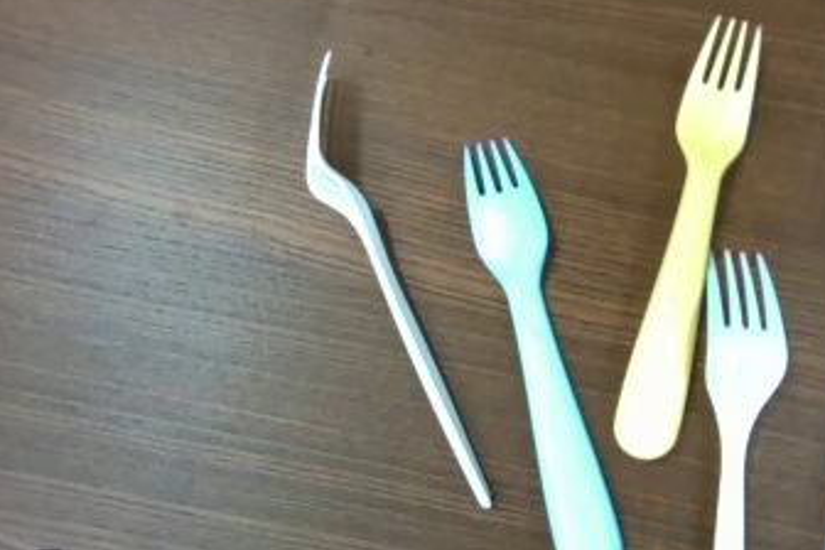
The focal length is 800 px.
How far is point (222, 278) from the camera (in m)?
0.285
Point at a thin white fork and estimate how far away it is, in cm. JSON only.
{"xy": [747, 342], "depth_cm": 26.4}
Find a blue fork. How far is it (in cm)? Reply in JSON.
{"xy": [502, 195], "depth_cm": 27.7}
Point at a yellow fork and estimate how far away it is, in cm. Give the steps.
Location: (720, 94)
Edges: (637, 454), (736, 21)
Apparent size = √((736 - 637)² + (454 - 21)²) = 444 px
Real size ≈ 16.5 cm
Distance from the camera = focal length × real size / apparent size = 800 × 16.5 / 444 = 29.7 cm
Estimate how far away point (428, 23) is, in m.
0.300
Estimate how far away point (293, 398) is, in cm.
27.7
